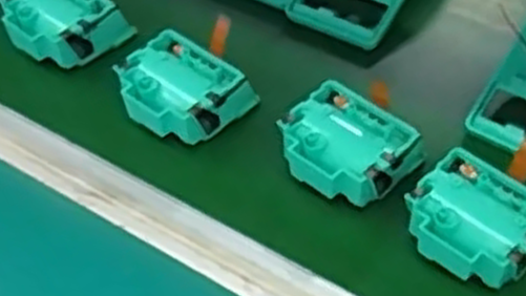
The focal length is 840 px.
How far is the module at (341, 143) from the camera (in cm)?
53.6
